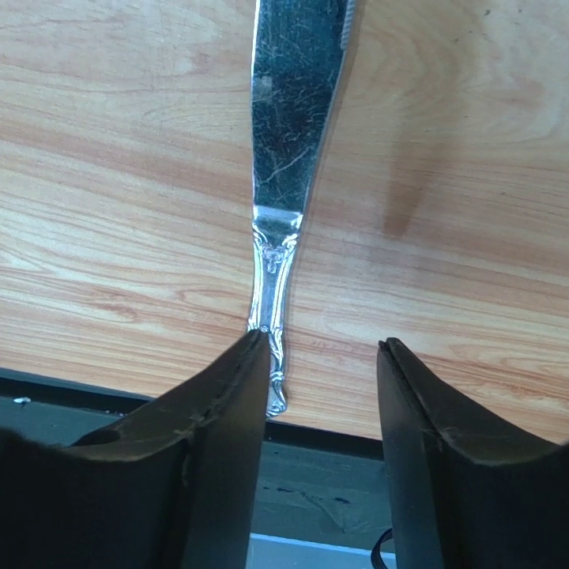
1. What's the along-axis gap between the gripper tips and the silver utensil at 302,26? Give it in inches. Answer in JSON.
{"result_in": 1.3}
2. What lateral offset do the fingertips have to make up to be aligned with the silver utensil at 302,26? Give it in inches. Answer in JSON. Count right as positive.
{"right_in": -0.2}
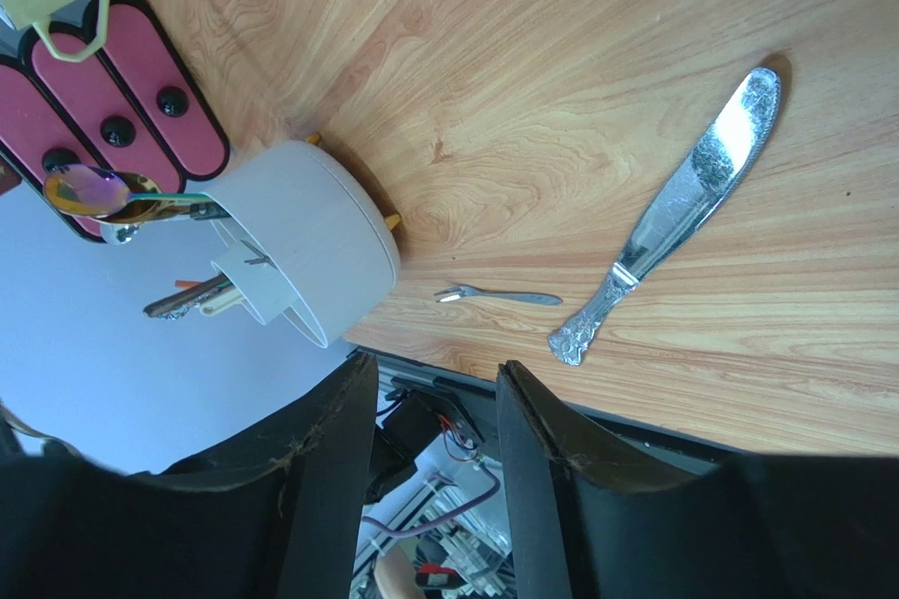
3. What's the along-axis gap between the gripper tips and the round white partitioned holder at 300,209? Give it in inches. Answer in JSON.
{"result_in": 7.4}
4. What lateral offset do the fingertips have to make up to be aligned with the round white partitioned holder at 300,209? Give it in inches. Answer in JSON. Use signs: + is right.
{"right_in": -3.5}
